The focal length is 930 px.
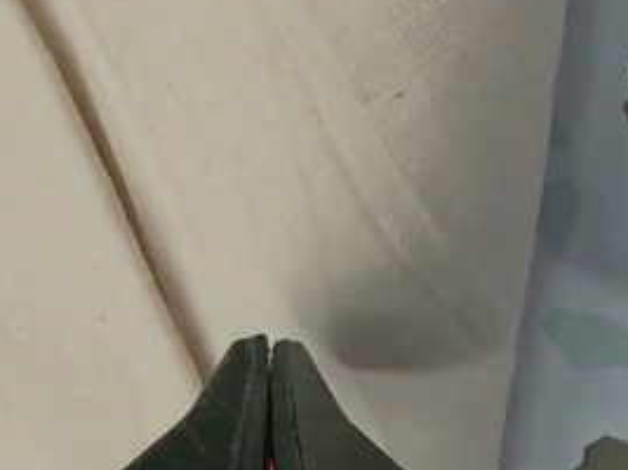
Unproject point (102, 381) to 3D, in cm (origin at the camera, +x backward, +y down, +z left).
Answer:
(-21.1, 3.4, 4.9)

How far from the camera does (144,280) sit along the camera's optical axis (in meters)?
0.192

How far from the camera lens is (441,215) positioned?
0.140 m

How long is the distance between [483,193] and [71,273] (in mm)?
109

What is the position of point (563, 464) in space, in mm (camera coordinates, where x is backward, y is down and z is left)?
(-179, 44, -48)

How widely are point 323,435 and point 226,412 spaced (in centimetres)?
1.3

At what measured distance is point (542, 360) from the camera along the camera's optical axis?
172mm

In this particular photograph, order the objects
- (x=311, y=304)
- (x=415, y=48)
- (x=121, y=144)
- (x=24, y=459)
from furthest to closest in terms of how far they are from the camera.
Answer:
1. (x=24, y=459)
2. (x=121, y=144)
3. (x=311, y=304)
4. (x=415, y=48)

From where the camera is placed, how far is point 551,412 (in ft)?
0.577

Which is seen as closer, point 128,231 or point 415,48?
point 415,48

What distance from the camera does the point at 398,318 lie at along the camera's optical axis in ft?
0.497

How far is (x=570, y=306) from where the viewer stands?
16.3 centimetres

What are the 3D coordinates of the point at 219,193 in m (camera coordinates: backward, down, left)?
(-0.167, -0.007, 0.017)

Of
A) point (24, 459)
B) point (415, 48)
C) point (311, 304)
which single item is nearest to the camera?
point (415, 48)

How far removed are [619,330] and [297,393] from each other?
2.75 inches

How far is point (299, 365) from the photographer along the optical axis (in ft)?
0.419

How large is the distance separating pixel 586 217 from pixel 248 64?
61 millimetres

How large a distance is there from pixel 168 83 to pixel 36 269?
0.073 m

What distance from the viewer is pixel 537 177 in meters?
0.140

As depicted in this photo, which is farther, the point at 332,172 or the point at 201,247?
the point at 201,247

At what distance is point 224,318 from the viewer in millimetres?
179

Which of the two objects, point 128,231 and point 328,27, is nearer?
point 328,27
